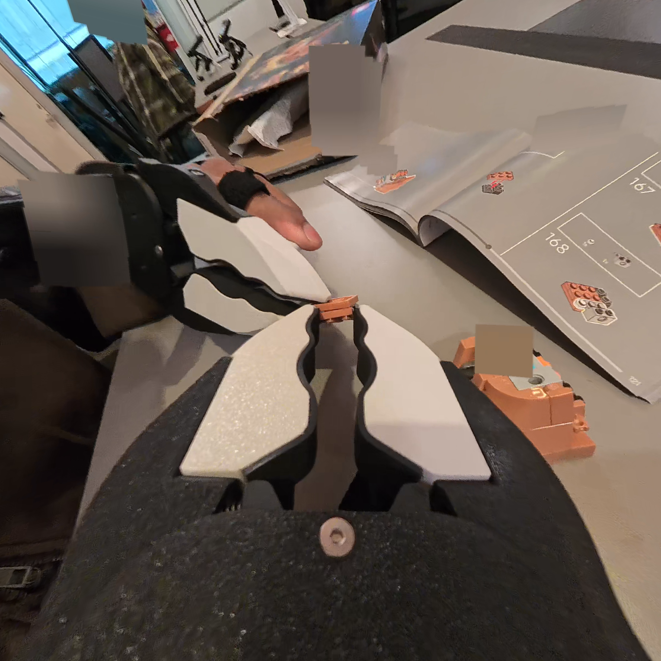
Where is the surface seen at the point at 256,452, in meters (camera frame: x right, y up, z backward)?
(-0.016, -0.027, -0.068)

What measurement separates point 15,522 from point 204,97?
1.87 meters

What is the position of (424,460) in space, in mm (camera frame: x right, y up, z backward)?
(21, -29, -66)

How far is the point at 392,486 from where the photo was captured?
72mm

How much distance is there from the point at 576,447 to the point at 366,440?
0.359 ft

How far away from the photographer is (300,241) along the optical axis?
6.34 inches

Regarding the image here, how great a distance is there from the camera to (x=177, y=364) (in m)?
0.28

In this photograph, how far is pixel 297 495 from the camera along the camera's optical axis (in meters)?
0.17

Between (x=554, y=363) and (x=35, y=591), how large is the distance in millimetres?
339

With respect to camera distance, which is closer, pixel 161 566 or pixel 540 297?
pixel 161 566

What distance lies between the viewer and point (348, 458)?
175mm

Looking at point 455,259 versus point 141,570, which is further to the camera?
point 455,259

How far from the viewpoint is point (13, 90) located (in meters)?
2.72

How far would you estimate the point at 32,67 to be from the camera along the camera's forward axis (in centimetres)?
428.6

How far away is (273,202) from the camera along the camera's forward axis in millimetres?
165

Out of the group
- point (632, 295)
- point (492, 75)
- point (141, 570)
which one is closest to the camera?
point (141, 570)

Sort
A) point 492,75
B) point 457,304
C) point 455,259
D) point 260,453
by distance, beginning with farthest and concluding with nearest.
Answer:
point 492,75 → point 455,259 → point 457,304 → point 260,453

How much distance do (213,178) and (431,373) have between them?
0.569ft

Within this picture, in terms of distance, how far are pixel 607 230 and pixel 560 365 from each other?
0.09 m

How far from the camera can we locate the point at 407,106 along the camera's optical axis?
399 mm

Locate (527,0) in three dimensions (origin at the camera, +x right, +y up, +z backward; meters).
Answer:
(0.303, 0.506, -0.449)

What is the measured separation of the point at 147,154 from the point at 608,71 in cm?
231.0

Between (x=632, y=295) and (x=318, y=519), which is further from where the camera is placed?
(x=632, y=295)
